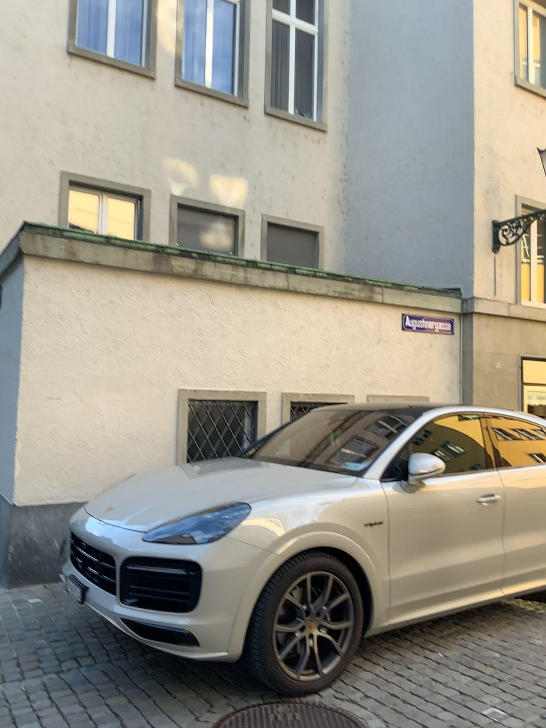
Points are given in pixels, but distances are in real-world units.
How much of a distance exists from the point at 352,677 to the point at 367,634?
25 centimetres

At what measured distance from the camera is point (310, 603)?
133 inches

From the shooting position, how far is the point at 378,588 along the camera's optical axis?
11.9 ft

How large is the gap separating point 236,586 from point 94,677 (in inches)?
47.5

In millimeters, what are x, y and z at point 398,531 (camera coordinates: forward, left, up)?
(3732, -779, -1084)

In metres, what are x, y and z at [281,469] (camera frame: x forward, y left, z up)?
(3.98, -0.06, -0.74)

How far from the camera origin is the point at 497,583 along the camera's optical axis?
4180mm

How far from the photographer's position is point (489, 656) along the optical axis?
3.74 meters

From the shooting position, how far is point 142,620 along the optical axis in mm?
3115

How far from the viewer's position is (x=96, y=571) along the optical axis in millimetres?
3488

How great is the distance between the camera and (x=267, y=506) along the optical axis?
3408mm

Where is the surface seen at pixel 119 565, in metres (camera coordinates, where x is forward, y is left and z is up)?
(3.26, 0.82, -1.13)

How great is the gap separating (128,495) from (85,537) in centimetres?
39

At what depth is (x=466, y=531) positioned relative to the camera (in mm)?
4055

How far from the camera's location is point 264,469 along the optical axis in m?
3.98
